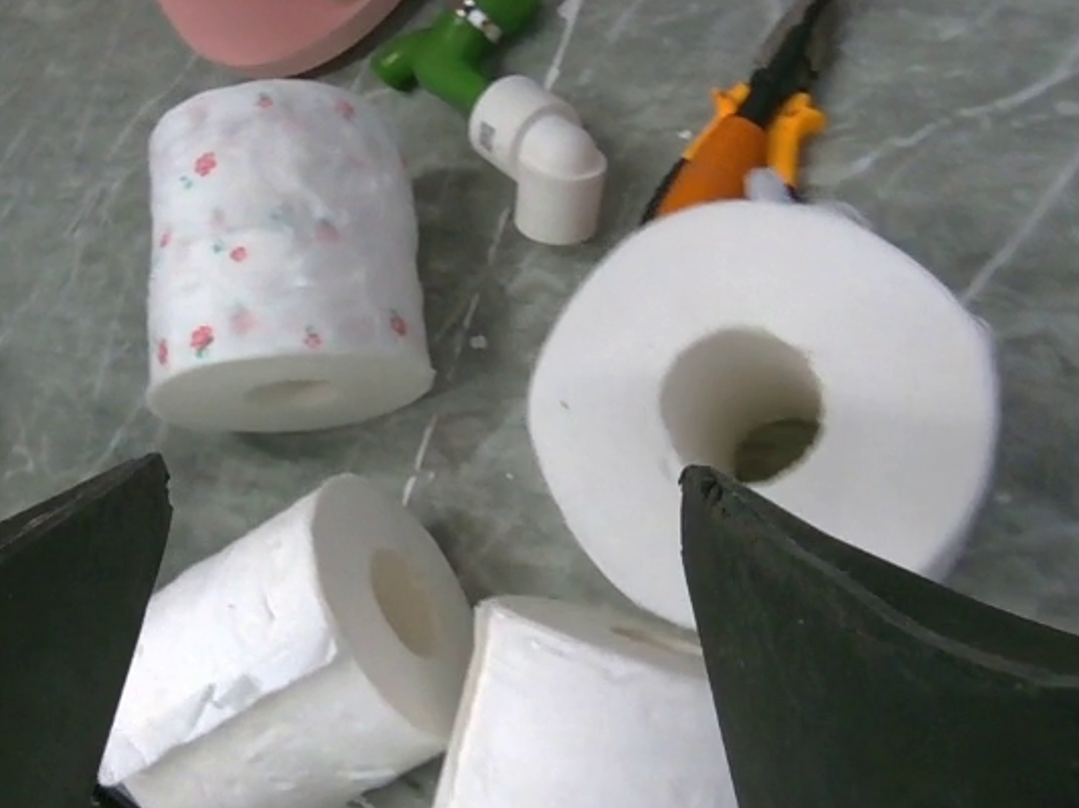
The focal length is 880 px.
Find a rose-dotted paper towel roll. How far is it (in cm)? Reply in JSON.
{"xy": [288, 353], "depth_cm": 30.9}
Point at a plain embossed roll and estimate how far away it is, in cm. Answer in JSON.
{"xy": [588, 778], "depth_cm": 21.5}
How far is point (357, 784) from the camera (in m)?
0.289
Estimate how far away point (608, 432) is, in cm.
22.8
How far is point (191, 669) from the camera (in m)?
0.288
